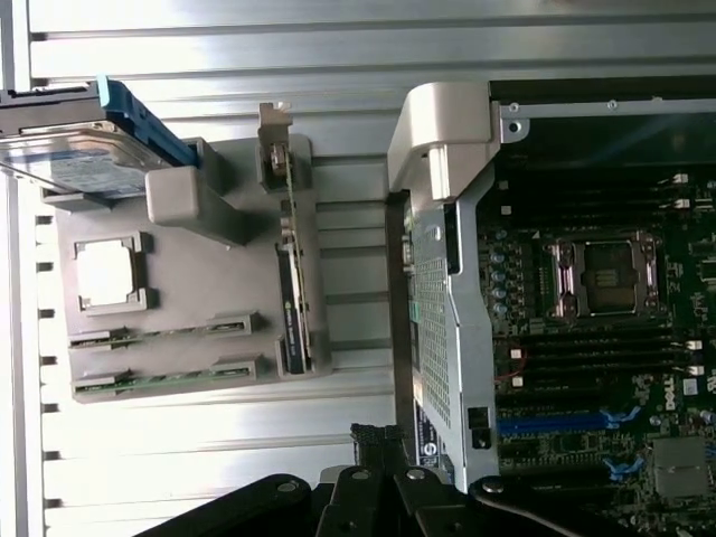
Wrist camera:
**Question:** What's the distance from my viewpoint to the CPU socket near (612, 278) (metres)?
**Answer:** 0.364 m

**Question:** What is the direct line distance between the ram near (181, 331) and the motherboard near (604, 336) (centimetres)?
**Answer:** 34.8 cm

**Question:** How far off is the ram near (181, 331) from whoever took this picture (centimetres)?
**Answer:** 35.7 cm

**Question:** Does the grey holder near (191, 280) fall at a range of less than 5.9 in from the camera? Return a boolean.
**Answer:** false

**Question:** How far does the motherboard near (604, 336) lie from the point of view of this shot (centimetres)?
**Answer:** 36.3 cm

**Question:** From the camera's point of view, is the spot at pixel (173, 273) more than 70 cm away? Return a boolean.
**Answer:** false

